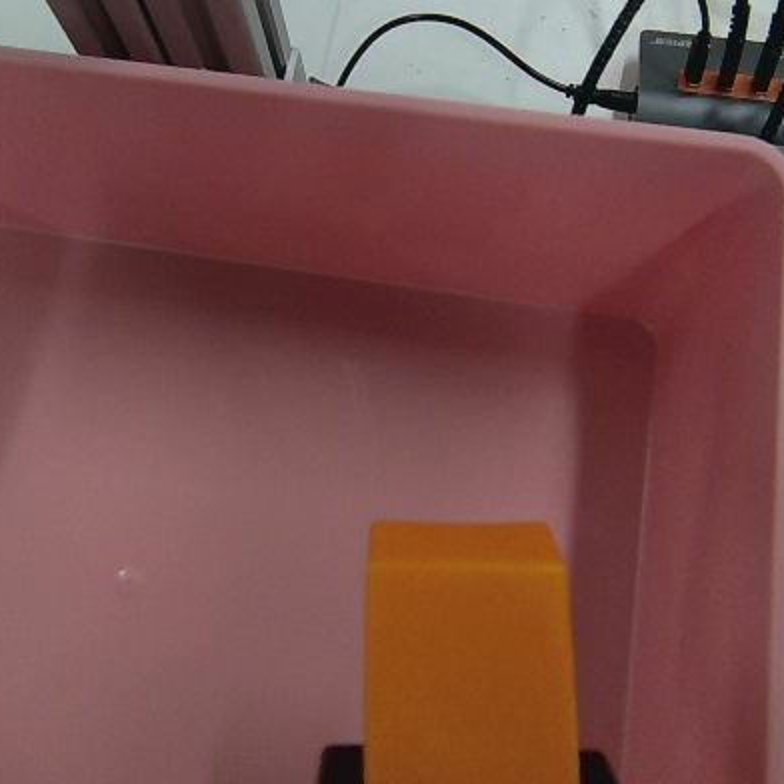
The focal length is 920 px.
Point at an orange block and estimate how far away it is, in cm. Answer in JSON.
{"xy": [469, 643], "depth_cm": 14.3}
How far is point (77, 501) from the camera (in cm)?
29.1
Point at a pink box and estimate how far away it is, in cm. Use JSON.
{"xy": [113, 335], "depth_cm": 31.2}
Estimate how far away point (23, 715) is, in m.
0.269
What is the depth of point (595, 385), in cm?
29.6
